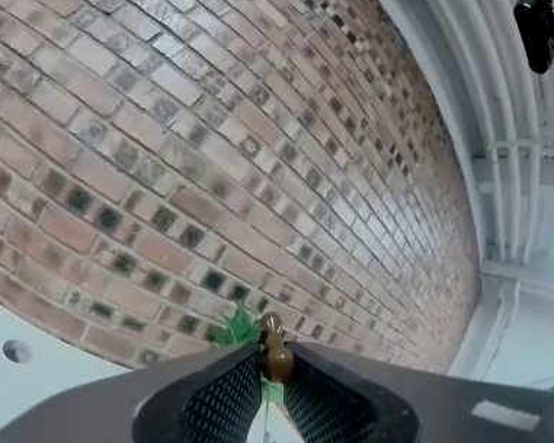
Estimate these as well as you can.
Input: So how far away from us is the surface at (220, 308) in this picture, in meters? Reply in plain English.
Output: The surface at (220, 308) lies at roughly 0.482 m from the camera.
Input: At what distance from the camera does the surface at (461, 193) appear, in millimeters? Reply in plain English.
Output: The surface at (461, 193) is at a depth of 1289 mm.
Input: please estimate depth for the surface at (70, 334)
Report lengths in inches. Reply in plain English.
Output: The distance from the camera to the surface at (70, 334) is 12.3 in.
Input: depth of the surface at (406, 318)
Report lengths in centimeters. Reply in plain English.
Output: From the lens, the surface at (406, 318) is about 99.9 cm away.
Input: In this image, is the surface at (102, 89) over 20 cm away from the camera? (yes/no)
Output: yes
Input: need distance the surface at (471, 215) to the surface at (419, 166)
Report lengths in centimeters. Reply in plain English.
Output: The distance of the surface at (471, 215) from the surface at (419, 166) is about 116.1 cm.
